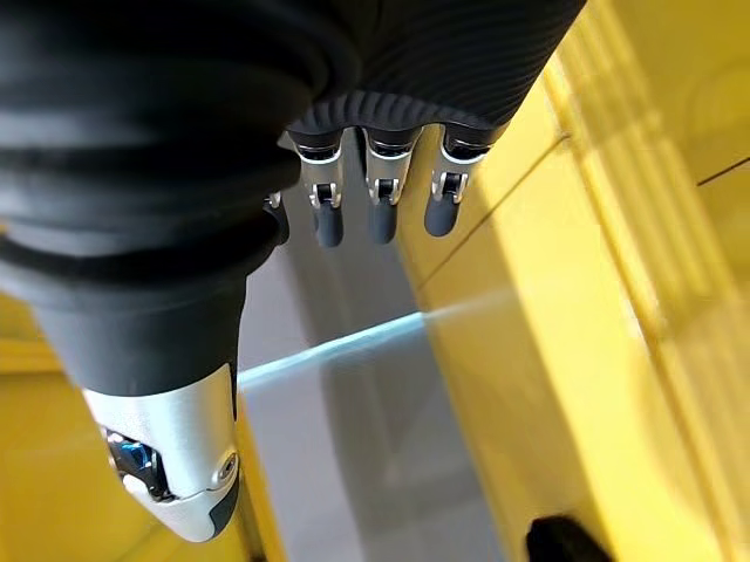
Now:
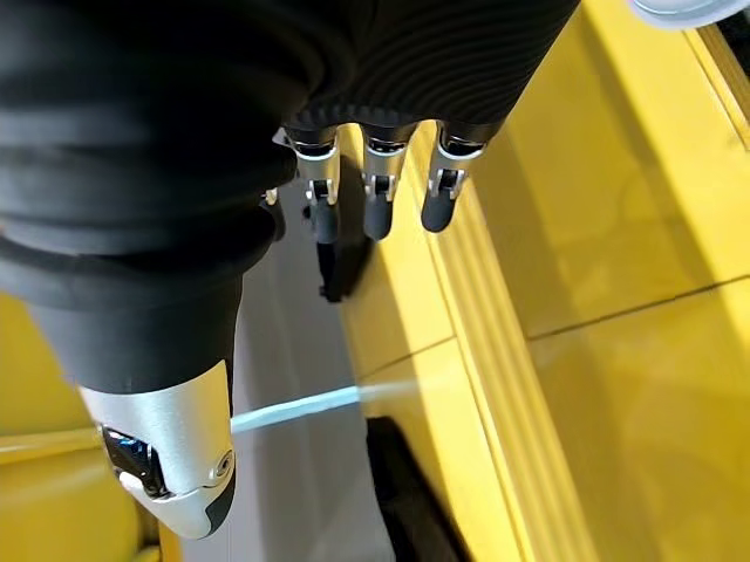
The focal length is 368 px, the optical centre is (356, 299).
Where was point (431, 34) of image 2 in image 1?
on the gripper
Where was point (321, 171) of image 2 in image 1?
on the gripper
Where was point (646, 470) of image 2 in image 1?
out of view
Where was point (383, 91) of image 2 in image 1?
on the gripper
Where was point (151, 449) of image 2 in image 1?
on the gripper
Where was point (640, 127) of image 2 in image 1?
out of view
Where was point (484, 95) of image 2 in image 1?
on the gripper
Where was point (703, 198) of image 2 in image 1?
out of view
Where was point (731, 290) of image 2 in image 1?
out of view
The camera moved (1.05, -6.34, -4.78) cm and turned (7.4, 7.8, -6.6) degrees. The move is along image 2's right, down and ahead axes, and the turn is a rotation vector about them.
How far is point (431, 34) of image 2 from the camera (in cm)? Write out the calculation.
Same point in image 1: it moves with the camera, so can't triangulate
Depth by eye ~ 6.6 cm
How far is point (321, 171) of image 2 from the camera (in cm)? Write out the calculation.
Same point in image 1: it moves with the camera, so can't triangulate
Depth by eye ~ 14.6 cm
